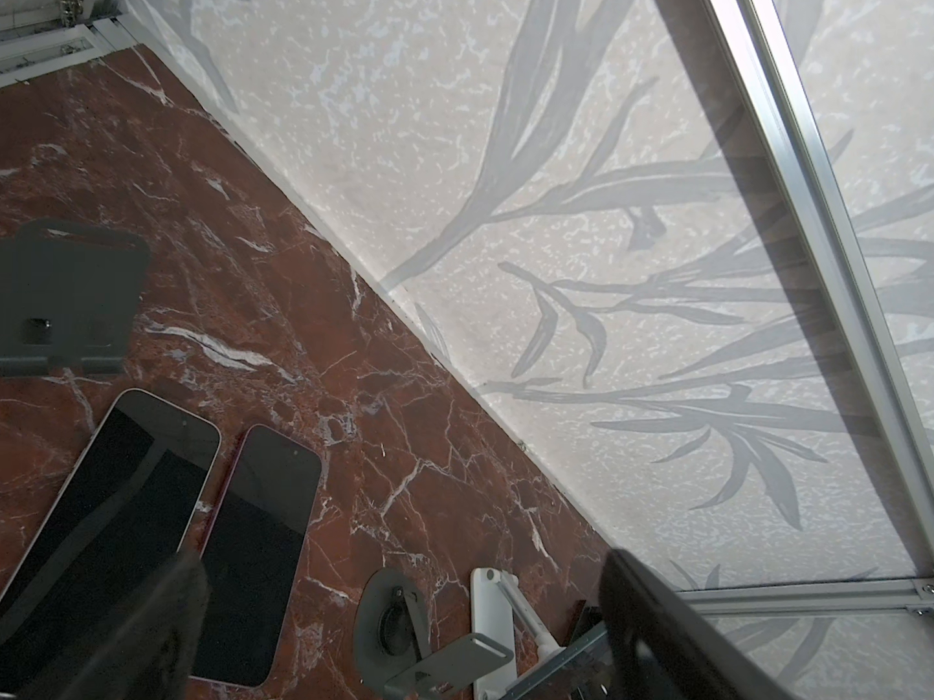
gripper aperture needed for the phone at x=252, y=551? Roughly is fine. Maybe 7 centimeters.
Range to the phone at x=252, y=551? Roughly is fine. It's about 30 centimeters away.
